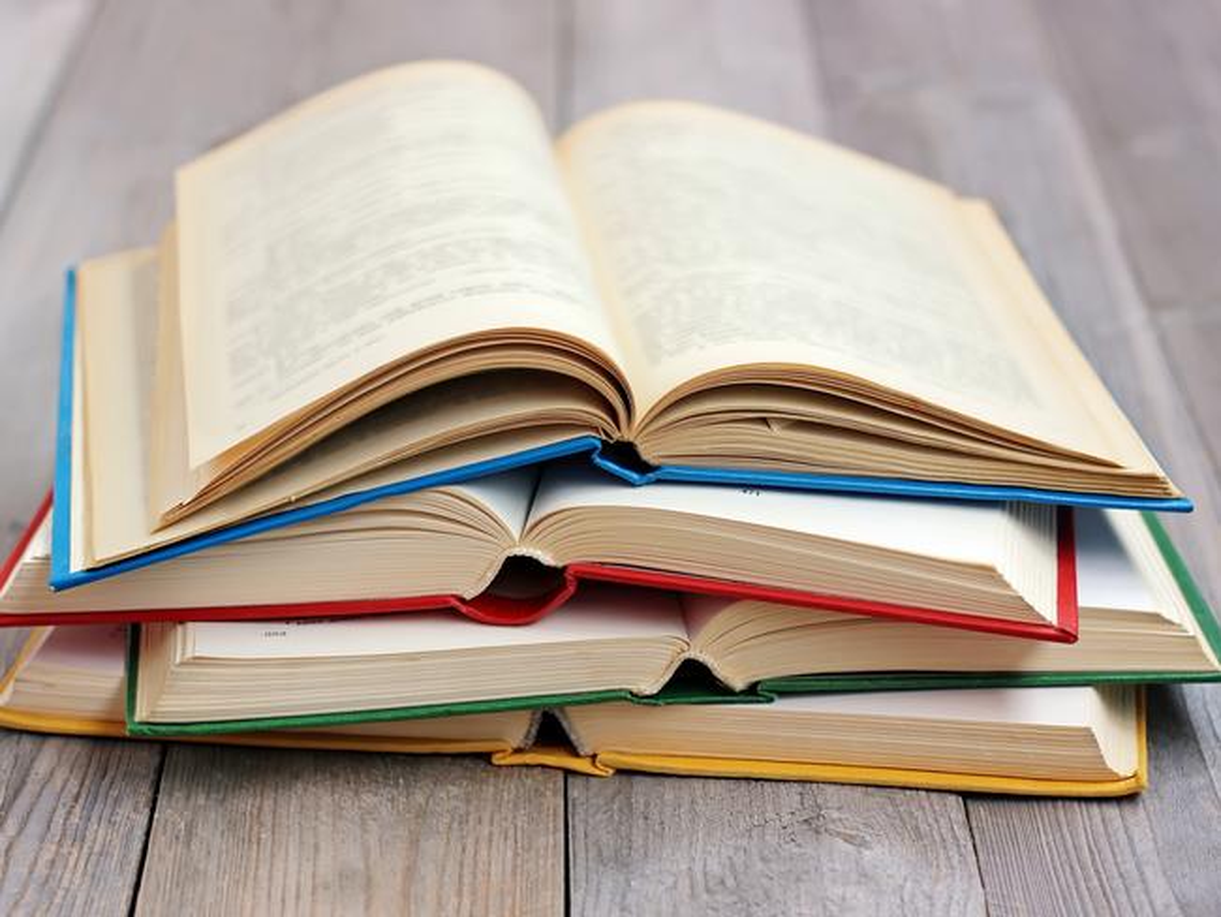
Quick question, how long is the open book seen at x=585, y=310 (inches)? Roughly is fine.

10

longest dimension the blue book cover seen at x=510, y=459
Give it in inches. Roughly is fine.

10

Tell me the distance between the camera and the open book seen at x=585, y=310. Give it in inches. Roughly is fine.

22

How far away does the green book cover seen at x=1032, y=679 sit from the point where this was shot (inches)? Roughly is fine.

23

